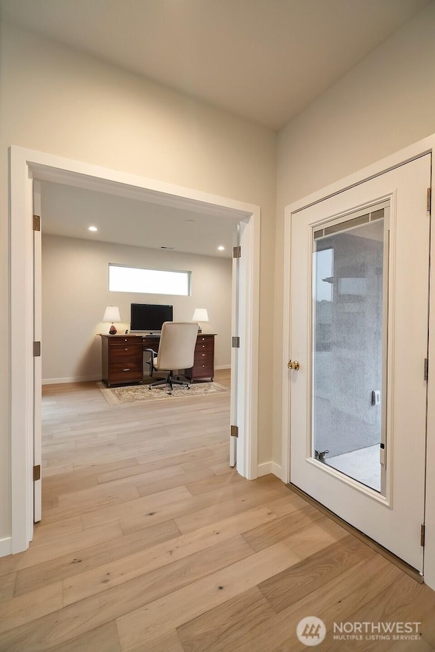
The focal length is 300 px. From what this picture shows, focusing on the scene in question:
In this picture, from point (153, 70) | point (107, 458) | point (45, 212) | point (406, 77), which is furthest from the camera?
point (45, 212)

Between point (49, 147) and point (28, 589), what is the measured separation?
208 centimetres

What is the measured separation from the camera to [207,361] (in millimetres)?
5773

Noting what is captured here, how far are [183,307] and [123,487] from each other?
15.1 ft

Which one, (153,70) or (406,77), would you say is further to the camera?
(153,70)

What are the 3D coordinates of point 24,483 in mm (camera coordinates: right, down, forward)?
(-977, 802, 1497)

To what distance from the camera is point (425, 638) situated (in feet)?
3.56

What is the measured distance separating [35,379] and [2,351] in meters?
0.25

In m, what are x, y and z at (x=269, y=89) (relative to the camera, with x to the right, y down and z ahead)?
(0.33, -1.50, 1.87)

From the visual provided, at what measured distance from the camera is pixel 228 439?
2945mm

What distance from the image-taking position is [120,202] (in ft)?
12.0

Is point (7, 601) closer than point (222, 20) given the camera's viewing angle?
Yes

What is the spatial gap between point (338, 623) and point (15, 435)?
1.63 m

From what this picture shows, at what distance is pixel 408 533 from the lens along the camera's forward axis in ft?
4.57

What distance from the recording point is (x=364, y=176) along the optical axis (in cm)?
159

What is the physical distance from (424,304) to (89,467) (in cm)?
254

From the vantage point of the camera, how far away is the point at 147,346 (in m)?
5.38

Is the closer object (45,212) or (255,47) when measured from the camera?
(255,47)

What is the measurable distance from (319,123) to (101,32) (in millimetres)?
1332

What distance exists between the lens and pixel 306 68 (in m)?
1.71

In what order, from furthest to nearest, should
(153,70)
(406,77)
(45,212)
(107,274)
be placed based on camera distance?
(107,274) > (45,212) > (153,70) > (406,77)

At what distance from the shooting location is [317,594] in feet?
4.13

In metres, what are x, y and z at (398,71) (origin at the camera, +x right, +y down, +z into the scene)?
(0.90, -1.27, 1.47)
